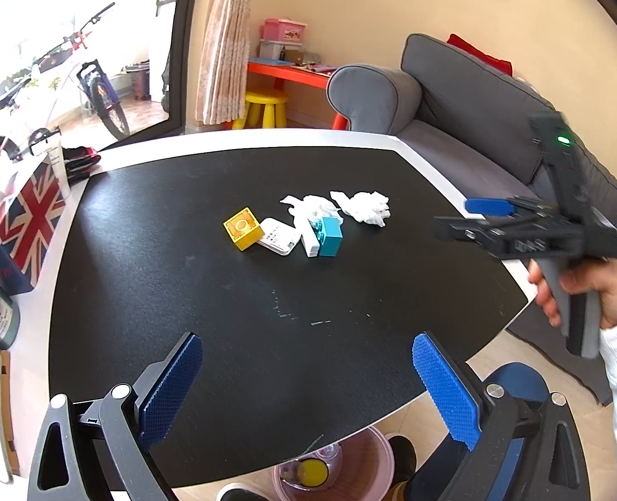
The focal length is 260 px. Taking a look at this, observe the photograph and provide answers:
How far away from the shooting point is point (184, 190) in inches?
12.88

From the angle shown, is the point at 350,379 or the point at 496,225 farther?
the point at 350,379

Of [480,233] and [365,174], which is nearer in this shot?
[480,233]

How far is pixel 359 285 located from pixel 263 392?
0.15m

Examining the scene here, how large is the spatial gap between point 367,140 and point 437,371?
23.19 inches

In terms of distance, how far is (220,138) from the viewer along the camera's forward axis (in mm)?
453

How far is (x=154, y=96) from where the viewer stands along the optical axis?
171.5 centimetres

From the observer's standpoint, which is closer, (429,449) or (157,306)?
(157,306)

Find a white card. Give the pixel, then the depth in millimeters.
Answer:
[279, 243], 281 millimeters

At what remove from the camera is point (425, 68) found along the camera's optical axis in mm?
870

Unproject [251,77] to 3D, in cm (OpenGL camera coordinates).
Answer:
(-34.6, 105.8, -130.8)

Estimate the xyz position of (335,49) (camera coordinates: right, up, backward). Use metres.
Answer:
(0.164, 1.250, -1.253)

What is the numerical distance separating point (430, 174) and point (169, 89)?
4.596 feet

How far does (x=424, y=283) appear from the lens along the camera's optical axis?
0.29 m

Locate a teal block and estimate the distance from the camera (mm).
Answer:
(329,235), 270 mm

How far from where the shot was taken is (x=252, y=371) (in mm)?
191

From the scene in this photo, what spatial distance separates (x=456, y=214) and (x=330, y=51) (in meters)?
1.45

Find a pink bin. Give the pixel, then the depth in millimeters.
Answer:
(334, 473), 438 millimeters

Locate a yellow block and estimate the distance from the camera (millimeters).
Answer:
(242,228), 262 millimeters

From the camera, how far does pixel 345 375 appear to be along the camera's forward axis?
0.20 meters

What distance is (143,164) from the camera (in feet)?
1.18
